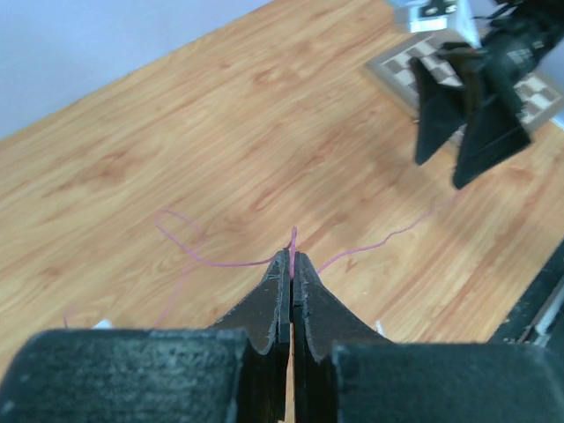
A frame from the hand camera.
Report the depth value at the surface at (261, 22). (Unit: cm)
Its depth is about 75.9 centimeters.

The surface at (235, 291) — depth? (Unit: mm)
The camera is 513 millimeters from the surface at (235, 291).

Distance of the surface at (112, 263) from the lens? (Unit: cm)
Estimated at 51.8 centimeters.

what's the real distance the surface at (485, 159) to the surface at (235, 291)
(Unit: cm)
Around 33.9 centimeters.

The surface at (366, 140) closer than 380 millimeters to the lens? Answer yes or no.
no

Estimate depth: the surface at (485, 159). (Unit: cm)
35.9 centimeters.

